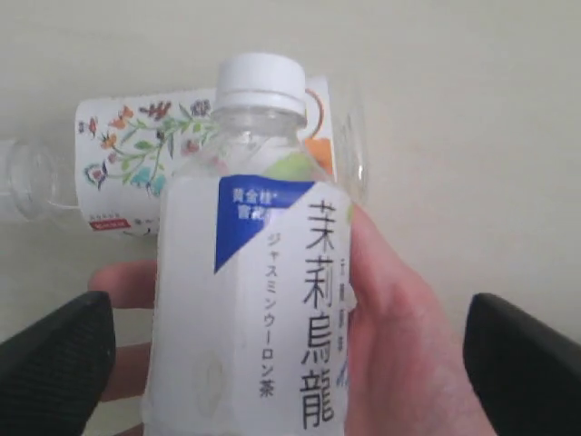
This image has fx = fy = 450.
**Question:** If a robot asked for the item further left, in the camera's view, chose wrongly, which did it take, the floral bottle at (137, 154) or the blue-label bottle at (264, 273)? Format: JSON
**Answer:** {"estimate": "the blue-label bottle"}

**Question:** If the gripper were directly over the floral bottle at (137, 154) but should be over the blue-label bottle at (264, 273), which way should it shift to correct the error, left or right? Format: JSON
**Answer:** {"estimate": "right"}

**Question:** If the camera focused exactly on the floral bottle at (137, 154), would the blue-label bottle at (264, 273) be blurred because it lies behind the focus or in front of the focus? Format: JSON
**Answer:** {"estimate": "in front of the focus"}

